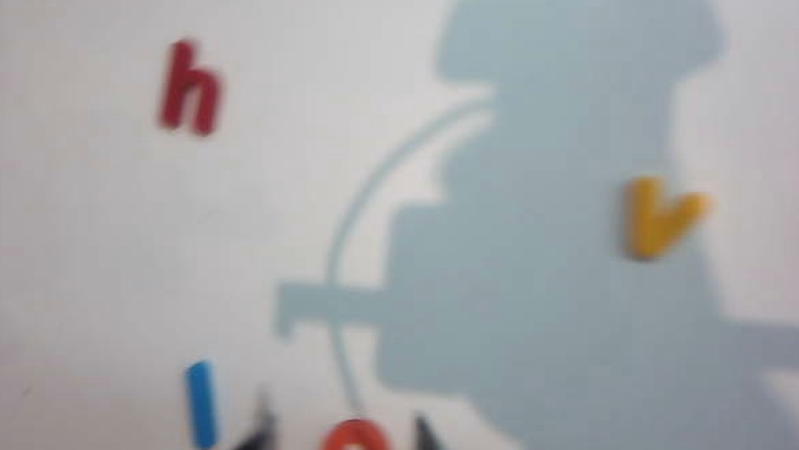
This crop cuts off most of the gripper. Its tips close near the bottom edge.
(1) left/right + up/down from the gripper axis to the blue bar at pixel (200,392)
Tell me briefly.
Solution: It's 0.065 metres to the left and 0.097 metres down.
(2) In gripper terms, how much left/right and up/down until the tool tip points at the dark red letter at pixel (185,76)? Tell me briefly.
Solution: About 0.070 metres to the left and 0.001 metres up.
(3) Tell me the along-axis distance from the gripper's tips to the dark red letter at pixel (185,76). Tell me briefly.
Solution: 0.144 metres from the fingertips.
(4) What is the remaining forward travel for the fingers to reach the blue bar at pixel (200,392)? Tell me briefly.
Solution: Approx. 0.089 metres.
